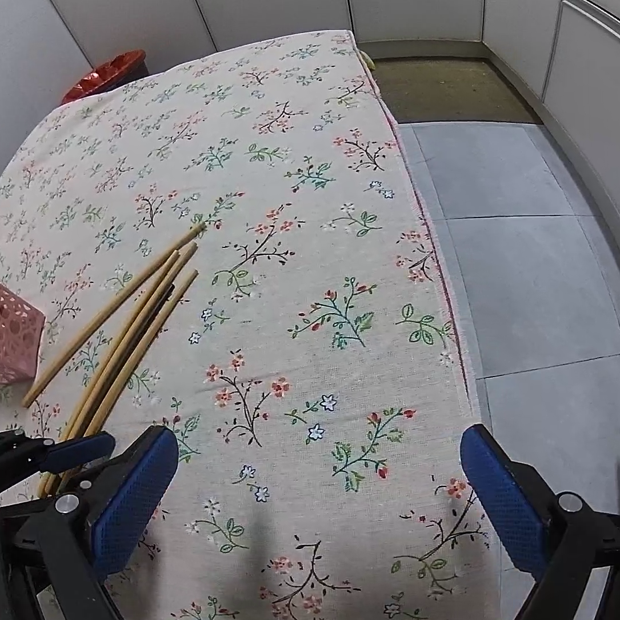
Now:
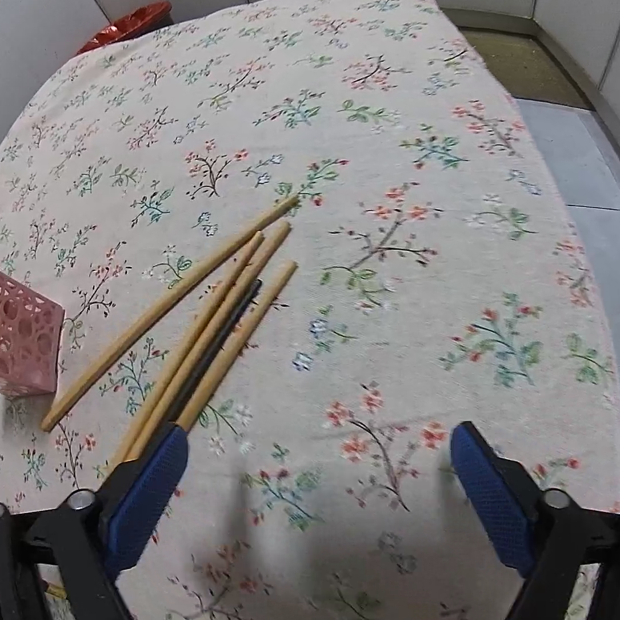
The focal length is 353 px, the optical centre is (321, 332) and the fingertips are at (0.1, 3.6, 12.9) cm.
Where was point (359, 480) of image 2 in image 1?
[226, 422]
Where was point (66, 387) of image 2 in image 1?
[42, 372]
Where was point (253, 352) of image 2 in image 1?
[165, 334]
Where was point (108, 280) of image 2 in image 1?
[77, 292]
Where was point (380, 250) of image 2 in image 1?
[253, 256]
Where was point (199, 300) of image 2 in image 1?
[134, 302]
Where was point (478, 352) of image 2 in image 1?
[318, 323]
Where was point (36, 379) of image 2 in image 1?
[21, 366]
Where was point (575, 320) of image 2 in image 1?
[411, 292]
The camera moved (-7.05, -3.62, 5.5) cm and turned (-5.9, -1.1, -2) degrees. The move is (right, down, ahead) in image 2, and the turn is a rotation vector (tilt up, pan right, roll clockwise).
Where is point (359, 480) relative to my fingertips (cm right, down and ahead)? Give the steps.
Same point in image 1: (226, 422)
Lens distortion: too large to triangulate
Estimated depth ≈ 14.8 cm
Right of the camera ≈ 1.7 cm
Down from the camera ≈ 6.6 cm
Offset = (right, down, depth) − fingertips = (1.7, 6.6, 14.8) − (0.1, 3.6, 12.9) = (1.6, 3.0, 1.9) cm
If I closed now, would that point be between the fingertips? no
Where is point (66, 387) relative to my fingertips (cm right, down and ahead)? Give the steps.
Same point in image 1: (42, 372)
Lens distortion: large, but it has little effect on this depth
Without the rotation = (42, 372) rotated by (5.9, 1.1, 2) degrees = (54, 326)
Parallax in y = 326 − 387 = -61 px
Pixels from centre = 326 − 332 = -6 px
Depth = (focal length × move down − pixels from centre × move ahead) ÷ parallax = (353 × (-3.62) − (-6) × 5.5) ÷ (-61) = (-1277.86 − (-33)) ÷ (-61) = -1244.86 ÷ (-61) = 20.4 cm
Right of the camera ≈ -18.4 cm
Down from the camera ≈ 4.0 cm
Offset = (right, down, depth) − fingertips = (-18.4, 4.0, 20.4) − (0.1, 3.6, 12.9) = (-18.5, 0.4, 7.5) cm
If I closed now, would that point be between the fingertips? no
